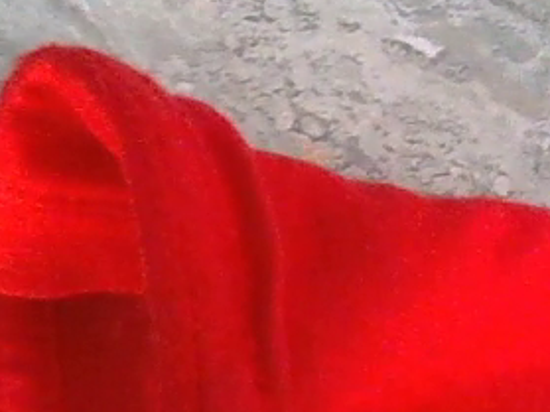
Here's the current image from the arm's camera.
<question>How far away from the viewer does the surface at (466, 16) sit?
A) 63 millimeters
B) 137 millimeters</question>
<answer>B</answer>
<question>What is the depth value of the surface at (314, 32)?
A) 130 millimeters
B) 63 millimeters
C) 31 millimeters</question>
<answer>A</answer>
<question>In this picture, how far from the camera is the surface at (306, 363)?
A) 63 millimeters
B) 127 millimeters
C) 31 millimeters</question>
<answer>B</answer>
<question>How far into the scene is the surface at (10, 32), counting from the camera?
A) 115 millimeters
B) 212 millimeters
C) 389 millimeters
D) 63 millimeters</question>
<answer>A</answer>
<question>Which lies at the greater depth: the surface at (353, 16) or the surface at (213, 257)?
A) the surface at (213, 257)
B) the surface at (353, 16)</question>
<answer>B</answer>
<question>How far is the surface at (511, 338) from where the picture was taken?
A) 139 millimeters
B) 252 millimeters</question>
<answer>A</answer>
